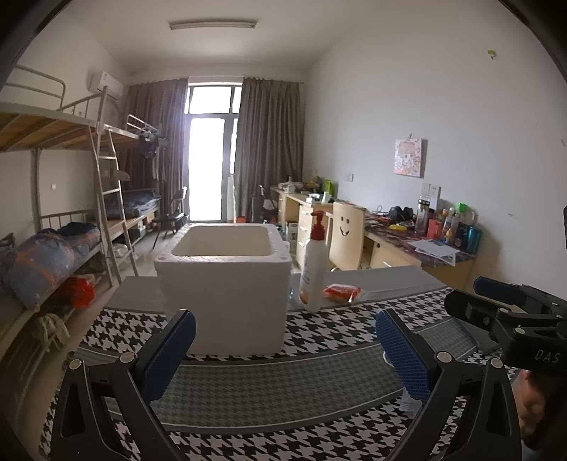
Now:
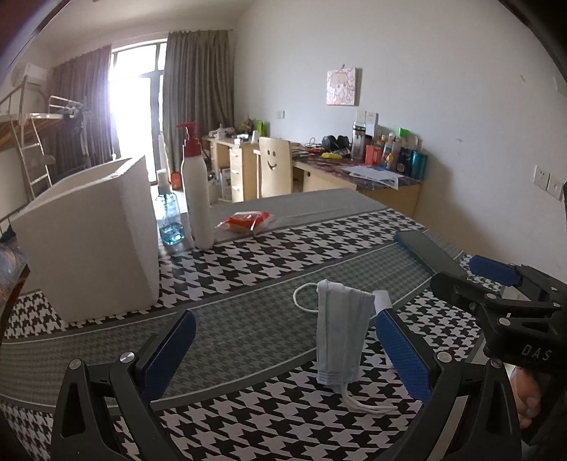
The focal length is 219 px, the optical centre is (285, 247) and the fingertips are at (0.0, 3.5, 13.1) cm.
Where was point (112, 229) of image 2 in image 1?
[270, 295]
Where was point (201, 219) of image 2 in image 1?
[317, 290]
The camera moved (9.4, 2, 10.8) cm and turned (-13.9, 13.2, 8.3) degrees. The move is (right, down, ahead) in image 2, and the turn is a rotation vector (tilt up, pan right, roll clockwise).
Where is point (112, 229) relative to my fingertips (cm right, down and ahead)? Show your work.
In image 1: (270, 295)
Lens distortion: too large to triangulate
Depth by eye ~ 16.2 cm
Right of the camera ~ -16.6 cm
Down from the camera ~ -1.7 cm
From the fingertips = (right, down, depth) - fingertips = (-16.6, -1.7, 16.2) - (0.0, 3.5, 13.1) = (-16.6, -5.2, 3.1) cm
Between the fingers? no
